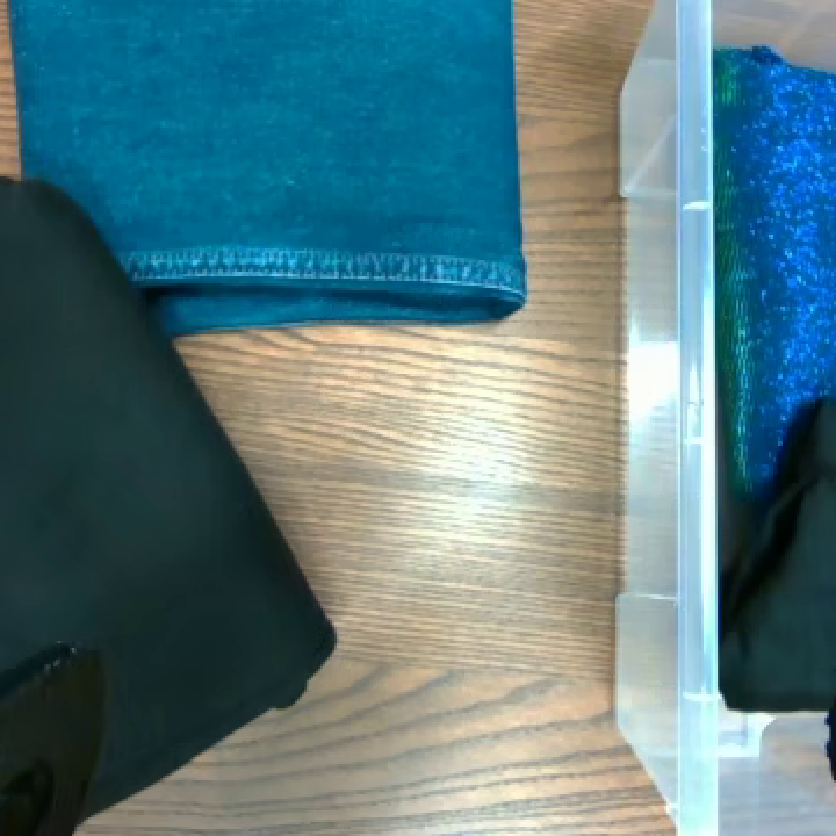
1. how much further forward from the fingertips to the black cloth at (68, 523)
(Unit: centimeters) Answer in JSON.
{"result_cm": 17.7}
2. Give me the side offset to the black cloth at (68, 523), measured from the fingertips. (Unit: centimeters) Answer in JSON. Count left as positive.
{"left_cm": 15.7}
